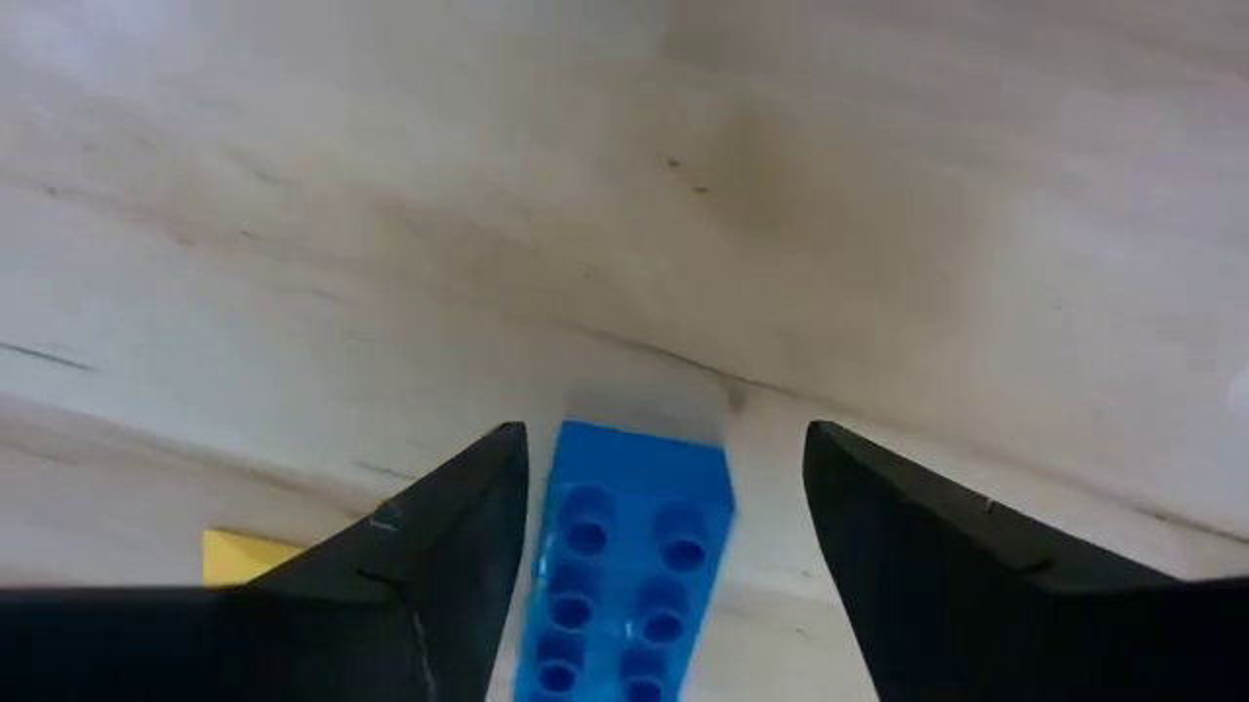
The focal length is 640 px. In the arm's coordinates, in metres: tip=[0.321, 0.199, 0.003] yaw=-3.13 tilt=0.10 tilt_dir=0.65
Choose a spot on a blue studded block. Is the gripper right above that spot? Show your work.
Blue studded block: pixel (629, 556)
Going straight down, the gripper lands at: (681, 454)
Error right in the picture: about -0.008 m
Error up in the picture: about -0.014 m
Picture right, in the arm's axes = (cos(yaw), sin(yaw)) = (cos(-3.13), sin(-3.13)) = (-1.000, -0.012)
Picture up, in the arm's axes = (-sin(yaw), cos(yaw)) = (0.012, -1.000)
Move = error right * picture right + error up * picture up = -0.008 * (-1.000, -0.012) + (-0.014) * (0.012, -1.000) = (0.008, 0.014) m
Target = tip + move = (0.321, 0.199) + (0.008, 0.014) = (0.329, 0.213) m
Distance to move = sqrt(0.008^2 + 0.014^2) = 0.016 m
Lined up (within 0.02 m)? 0.016 < 0.02, so yes
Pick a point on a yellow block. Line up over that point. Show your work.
Yellow block: pixel (250, 556)
Going straight down, the gripper lands at: (681, 454)
Error right in the picture: about -0.089 m
Error up in the picture: about -0.033 m
Picture right, in the arm's axes = (cos(yaw), sin(yaw)) = (cos(-3.13), sin(-3.13)) = (-1.000, -0.012)
Picture up, in the arm's axes = (-sin(yaw), cos(yaw)) = (0.012, -1.000)
Move = error right * picture right + error up * picture up = -0.089 * (-1.000, -0.012) + (-0.033) * (0.012, -1.000) = (0.089, 0.034) m
Target = tip + move = (0.321, 0.199) + (0.089, 0.034) = (0.410, 0.233) m
Distance to move = sqrt(0.089^2 + 0.034^2) = 0.095 m
Already lined up (within 0.02 m)? 0.095 >= 0.02, so no
